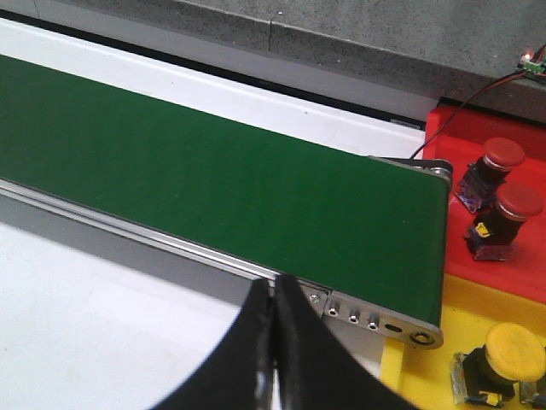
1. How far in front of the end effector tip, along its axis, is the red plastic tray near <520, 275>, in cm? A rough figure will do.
26 cm
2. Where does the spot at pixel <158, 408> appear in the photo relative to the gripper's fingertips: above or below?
below
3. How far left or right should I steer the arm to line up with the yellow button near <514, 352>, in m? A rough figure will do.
right 0.15 m
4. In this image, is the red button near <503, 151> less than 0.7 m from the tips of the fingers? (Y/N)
Y
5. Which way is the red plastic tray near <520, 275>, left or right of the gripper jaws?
right
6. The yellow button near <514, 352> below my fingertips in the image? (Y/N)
Y
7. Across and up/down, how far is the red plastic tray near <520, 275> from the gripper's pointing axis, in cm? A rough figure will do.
right 23 cm, down 14 cm
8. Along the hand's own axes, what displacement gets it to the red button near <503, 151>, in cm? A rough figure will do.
right 22 cm, down 3 cm, forward 30 cm
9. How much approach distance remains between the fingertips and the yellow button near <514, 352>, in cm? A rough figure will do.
12 cm
